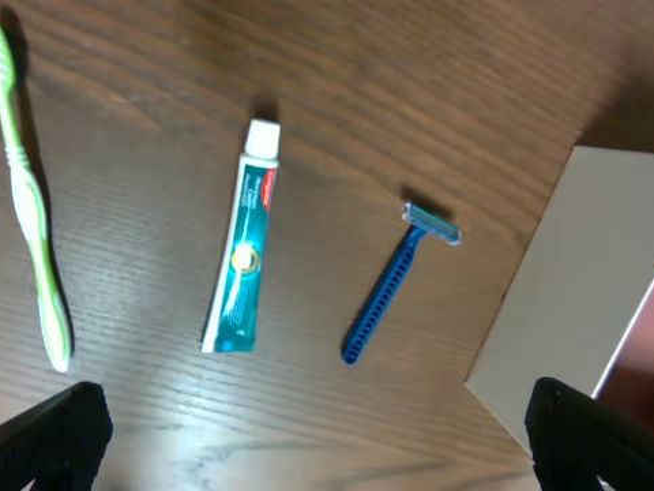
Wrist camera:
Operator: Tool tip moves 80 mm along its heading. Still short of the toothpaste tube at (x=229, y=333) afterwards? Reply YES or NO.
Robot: YES
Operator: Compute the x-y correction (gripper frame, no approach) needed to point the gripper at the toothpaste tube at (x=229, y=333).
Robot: left: 4.8 cm and down: 9.6 cm
